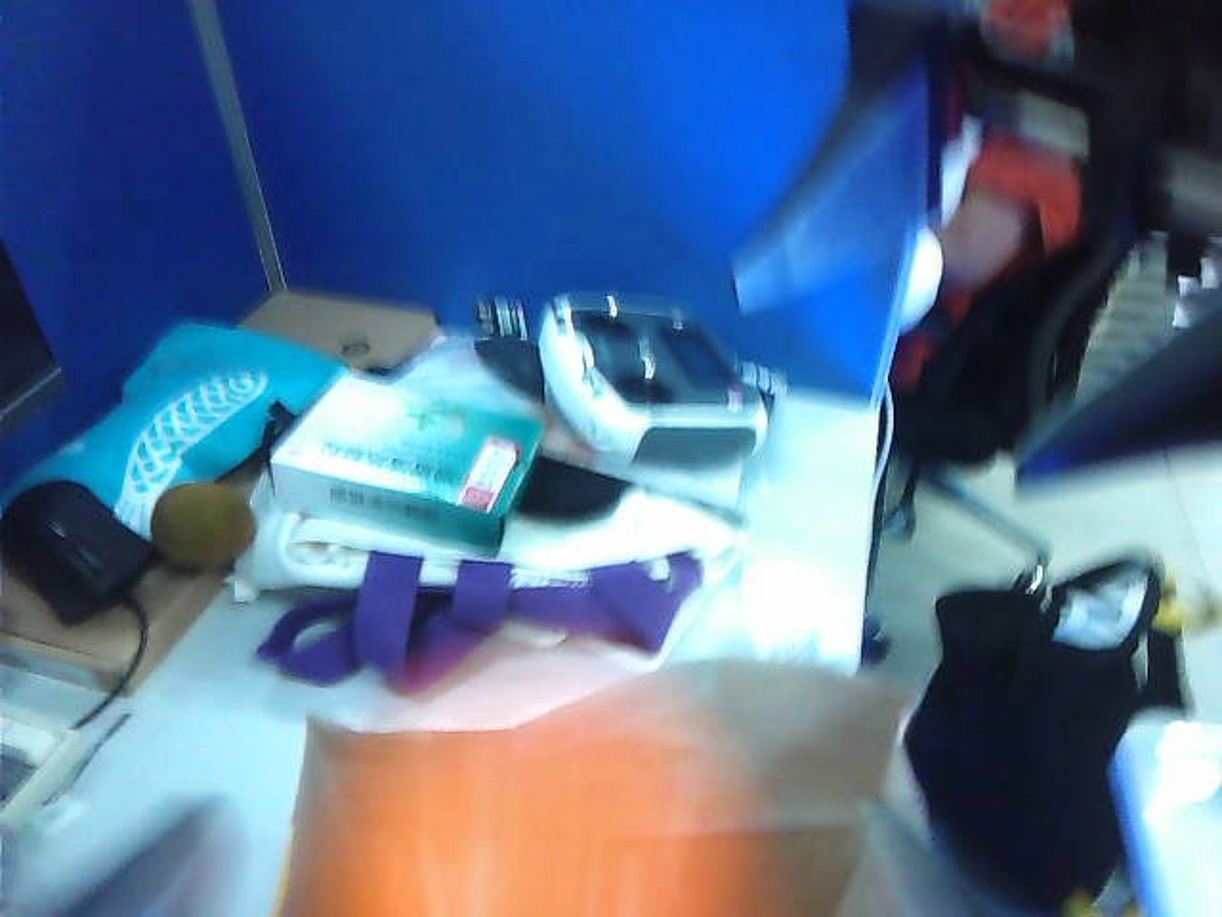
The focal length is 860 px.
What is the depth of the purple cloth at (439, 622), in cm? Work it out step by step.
Physical size: about 24.5 cm
Edge pixels: (277, 622), (671, 624)
Apparent size = sqrt((671 - 277)^2 + (624 - 622)^2) = 394 px
Depth = focal length * physical size / apparent size = 860 * 24.5 / 394 = 53.5 cm
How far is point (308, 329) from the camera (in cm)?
84.4
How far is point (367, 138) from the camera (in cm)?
75.4
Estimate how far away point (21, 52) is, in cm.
53.9
